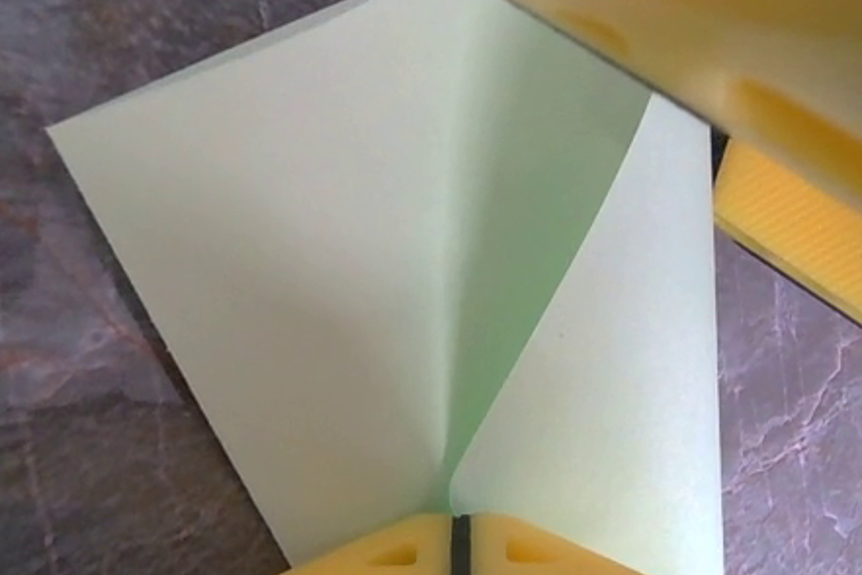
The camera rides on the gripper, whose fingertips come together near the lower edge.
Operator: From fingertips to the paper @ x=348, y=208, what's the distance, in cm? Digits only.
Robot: 4
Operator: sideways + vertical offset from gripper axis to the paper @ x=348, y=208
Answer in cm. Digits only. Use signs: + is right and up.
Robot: [-1, 4]
